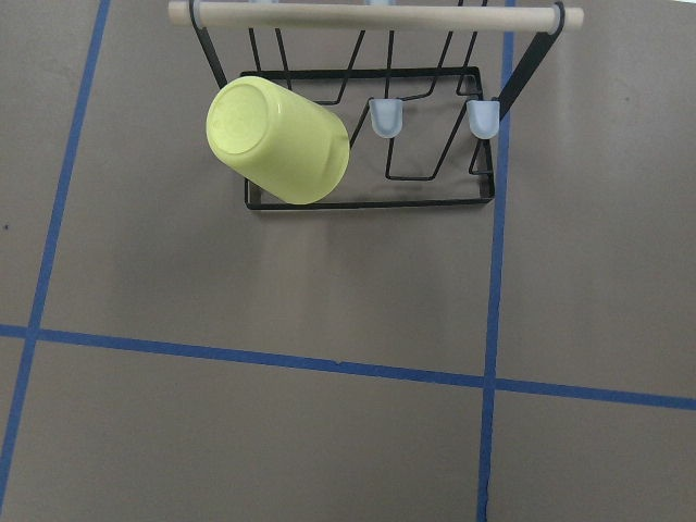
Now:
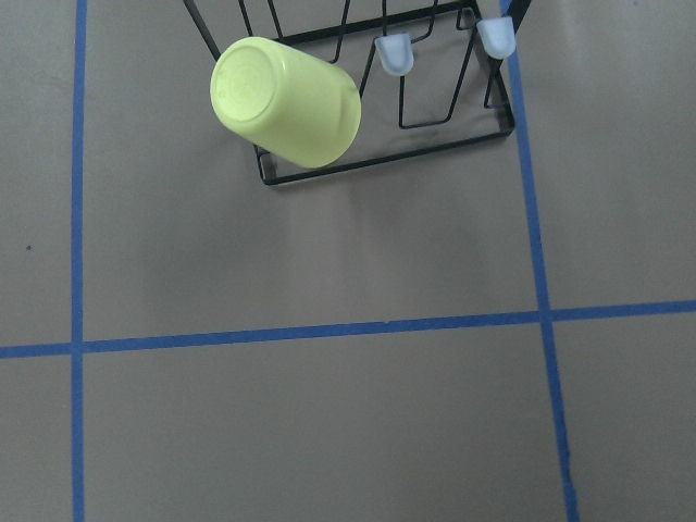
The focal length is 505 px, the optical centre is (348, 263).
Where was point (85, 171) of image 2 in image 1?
[76, 162]
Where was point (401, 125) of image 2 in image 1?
[388, 175]
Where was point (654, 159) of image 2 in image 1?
[618, 250]
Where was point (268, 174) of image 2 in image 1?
[252, 198]
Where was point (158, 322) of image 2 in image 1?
[117, 322]
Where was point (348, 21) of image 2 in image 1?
[354, 67]
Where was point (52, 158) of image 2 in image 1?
[46, 143]
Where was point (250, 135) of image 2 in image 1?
[237, 167]
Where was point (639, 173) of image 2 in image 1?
[603, 261]
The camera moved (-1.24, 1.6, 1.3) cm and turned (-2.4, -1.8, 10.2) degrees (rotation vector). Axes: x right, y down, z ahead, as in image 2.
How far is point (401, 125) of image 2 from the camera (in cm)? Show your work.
Same point in image 1: (388, 175)
Lens distortion: small
With the camera's turn undone = (388, 175) rotated by (2.4, 1.8, -10.2) degrees = (386, 146)
Parallax in y = 146 − 125 = 21 px
Pixels from centre = 146 − 263 = -117 px
Depth = (focal length × move down − pixels from centre × move ahead) ÷ parallax = (505 × 1.6 − (-117) × 1.3) ÷ 21 = (808 − (-152.1)) ÷ 21 = 960.1 ÷ 21 = 45.7 cm
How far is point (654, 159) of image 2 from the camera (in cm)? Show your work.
Same point in image 1: (618, 250)
Lens distortion: small
With the camera's turn undone = (618, 250) rotated by (2.4, 1.8, -10.2) degrees = (631, 178)
Parallax in x = 631 − 654 = -23 px
Pixels from centre = 631 − 348 = 283 px
Depth = (focal length × move right − pixels from centre × move ahead) ÷ parallax = (505 × (-1.24) − 283 × 1.3) ÷ (-23) = (-626.2 − 367.9) ÷ (-23) = -994.1 ÷ (-23) = 43.2 cm
